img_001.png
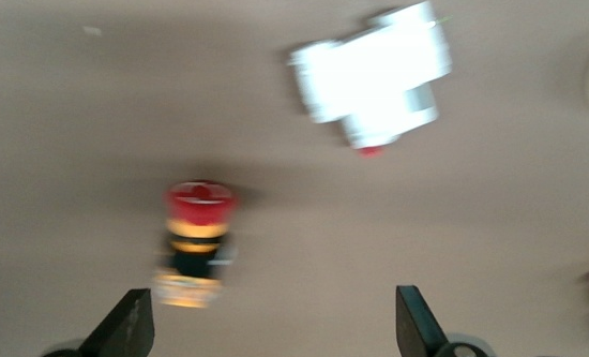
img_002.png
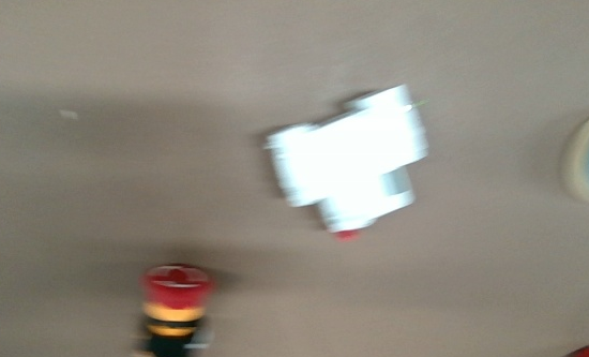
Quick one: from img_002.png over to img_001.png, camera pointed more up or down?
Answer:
Down.
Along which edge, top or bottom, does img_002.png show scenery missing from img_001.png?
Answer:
Top.
